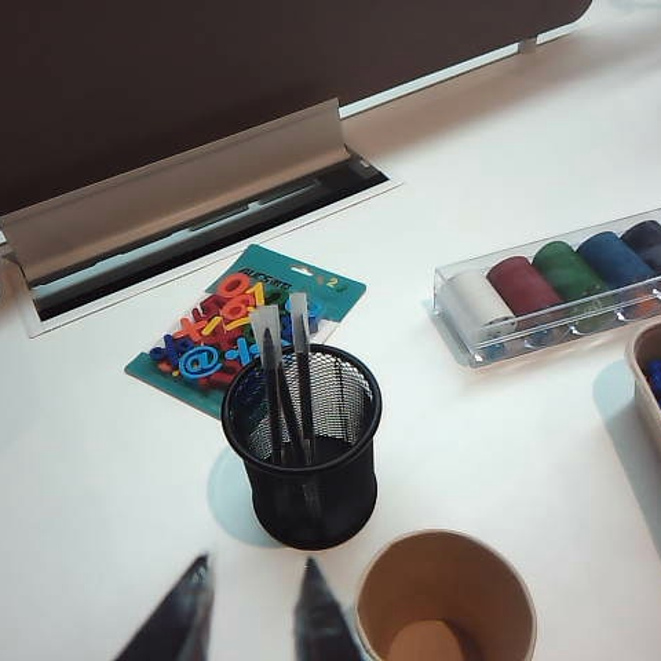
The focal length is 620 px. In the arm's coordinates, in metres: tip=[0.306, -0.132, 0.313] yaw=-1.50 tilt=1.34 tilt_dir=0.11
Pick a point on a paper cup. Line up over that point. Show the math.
Paper cup: pixel (439, 595)
Going straight down, the gripper lands: below the picture
Offset right in the picture ≈ 0.038 m
Offset up in the picture ≈ 0.110 m
Picture right, in the arm's axes = (cos(yaw), sin(yaw)) = (cos(-1.50), sin(-1.50)) = (0.071, -0.997)
Picture up, in the arm's axes = (-sin(yaw), cos(yaw)) = (0.997, 0.071)
Move = offset right × picture right + offset up × picture up = 0.038 × (0.071, -0.997) + 0.110 × (0.997, 0.071) = (0.112, -0.030) m
New position = tip + move = (0.306, -0.132) + (0.112, -0.030) = (0.418, -0.162) m
Length of the move = √(0.112² + (-0.030)²) = 0.116 m
Lined up already (within 0.02 m)? 0.116 ≥ 0.02, so no
